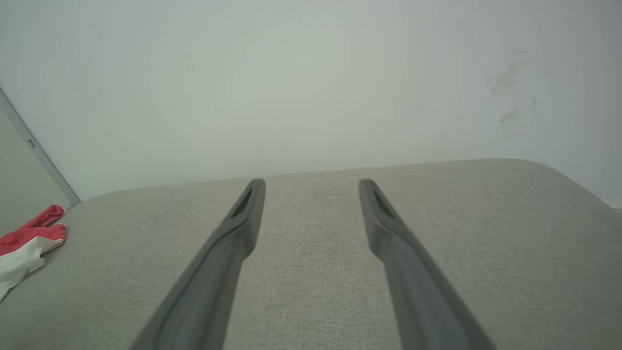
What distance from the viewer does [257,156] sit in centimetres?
69.7

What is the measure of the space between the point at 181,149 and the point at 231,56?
329 mm

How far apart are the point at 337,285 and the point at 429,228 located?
5.76 inches

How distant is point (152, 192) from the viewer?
1.903 ft

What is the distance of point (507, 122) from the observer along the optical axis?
54.9 cm

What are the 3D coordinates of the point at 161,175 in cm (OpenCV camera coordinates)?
(-49.9, 1.0, 79.3)

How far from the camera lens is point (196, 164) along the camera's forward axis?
0.744 metres

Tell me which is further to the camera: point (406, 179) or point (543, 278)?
point (406, 179)

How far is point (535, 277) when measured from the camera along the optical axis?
23.2 cm

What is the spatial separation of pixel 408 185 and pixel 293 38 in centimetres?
40.5

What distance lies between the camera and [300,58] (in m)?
0.553

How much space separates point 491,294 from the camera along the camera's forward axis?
0.226 meters

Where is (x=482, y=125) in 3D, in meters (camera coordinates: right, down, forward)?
(0.415, -0.114, 0.562)

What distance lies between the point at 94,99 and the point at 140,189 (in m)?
0.329

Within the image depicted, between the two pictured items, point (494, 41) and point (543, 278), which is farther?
point (494, 41)

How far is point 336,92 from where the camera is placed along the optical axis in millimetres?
577

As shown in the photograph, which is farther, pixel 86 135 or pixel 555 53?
pixel 86 135
